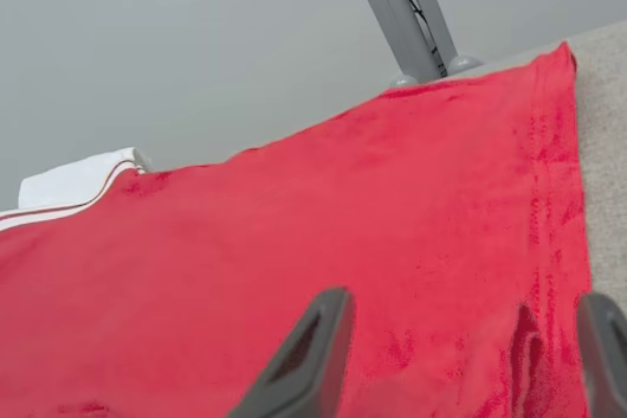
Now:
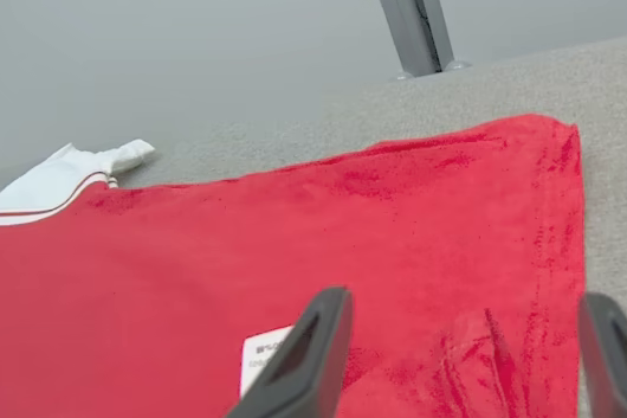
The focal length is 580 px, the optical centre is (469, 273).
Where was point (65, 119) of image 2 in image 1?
[58, 166]
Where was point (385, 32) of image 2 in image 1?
[376, 33]
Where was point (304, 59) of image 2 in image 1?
[294, 74]
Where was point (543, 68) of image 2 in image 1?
hidden
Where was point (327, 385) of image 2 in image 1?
on the gripper
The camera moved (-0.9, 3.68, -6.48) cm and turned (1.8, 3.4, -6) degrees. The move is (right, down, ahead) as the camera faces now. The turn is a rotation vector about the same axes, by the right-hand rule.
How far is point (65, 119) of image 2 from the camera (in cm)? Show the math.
Match in image 1: (58, 166)
Lens distortion: small
Without the rotation = (58, 166) rotated by (-1.8, -3.4, 6) degrees = (20, 135)
Shift in x = 20 − 65 = -45 px
Pixels from centre = 20 − 469 = -449 px
Depth = (focal length × move right − pixels from centre × move ahead) ÷ shift = (580 × (-0.9) − (-449) × (-6.48)) ÷ (-45) = (-522 − 2909.52) ÷ (-45) = -3431.52 ÷ (-45) = 76.3 cm
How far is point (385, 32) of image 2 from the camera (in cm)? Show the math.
Match in image 1: (376, 33)
Lens distortion: small
Without the rotation = (376, 33) rotated by (-1.8, -3.4, 6) degrees = (367, 42)
Shift in x = 367 − 385 = -18 px
Pixels from centre = 367 − 469 = -102 px
Depth = (focal length × move right − pixels from centre × move ahead) ÷ shift = (580 × (-0.9) − (-102) × (-6.48)) ÷ (-18) = (-522 − 660.96) ÷ (-18) = -1182.96 ÷ (-18) = 65.7 cm
